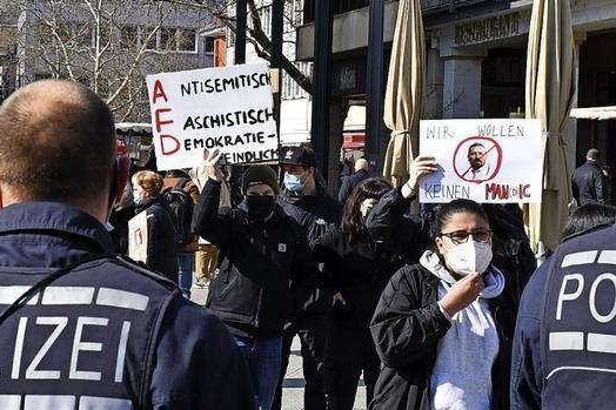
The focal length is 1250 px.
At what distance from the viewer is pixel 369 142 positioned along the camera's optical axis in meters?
15.0

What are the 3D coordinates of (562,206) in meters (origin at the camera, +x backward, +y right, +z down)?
(-11.69, 2.38, 0.01)

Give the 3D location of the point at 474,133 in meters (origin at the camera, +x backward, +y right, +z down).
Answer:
(-7.79, 1.04, -0.45)

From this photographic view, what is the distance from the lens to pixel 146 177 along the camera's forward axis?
33.6 ft

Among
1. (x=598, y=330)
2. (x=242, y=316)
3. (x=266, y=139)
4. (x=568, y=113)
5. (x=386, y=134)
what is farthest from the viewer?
(x=386, y=134)

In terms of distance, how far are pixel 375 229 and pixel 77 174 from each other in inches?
191

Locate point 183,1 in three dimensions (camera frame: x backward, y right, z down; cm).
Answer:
(-2548, -252, -414)

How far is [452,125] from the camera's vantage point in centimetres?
774

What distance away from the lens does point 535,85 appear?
12.4 m

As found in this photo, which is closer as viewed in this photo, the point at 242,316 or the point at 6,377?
the point at 6,377

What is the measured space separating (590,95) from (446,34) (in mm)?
3528

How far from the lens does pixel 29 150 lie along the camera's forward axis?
95.4 inches

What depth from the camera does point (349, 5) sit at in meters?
32.9

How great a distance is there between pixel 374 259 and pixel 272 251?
614mm

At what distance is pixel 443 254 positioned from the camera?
548cm

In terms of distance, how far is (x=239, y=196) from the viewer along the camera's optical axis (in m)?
13.1

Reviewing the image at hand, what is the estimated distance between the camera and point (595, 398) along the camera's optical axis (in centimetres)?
301

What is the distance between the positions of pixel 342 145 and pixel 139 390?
36512mm

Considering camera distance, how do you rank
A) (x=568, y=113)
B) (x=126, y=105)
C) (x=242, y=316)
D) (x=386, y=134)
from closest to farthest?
1. (x=242, y=316)
2. (x=568, y=113)
3. (x=386, y=134)
4. (x=126, y=105)

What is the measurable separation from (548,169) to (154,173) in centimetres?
372

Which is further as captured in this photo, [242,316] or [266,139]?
[266,139]

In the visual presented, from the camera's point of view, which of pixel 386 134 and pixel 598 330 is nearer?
pixel 598 330

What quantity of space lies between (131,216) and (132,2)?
132 feet
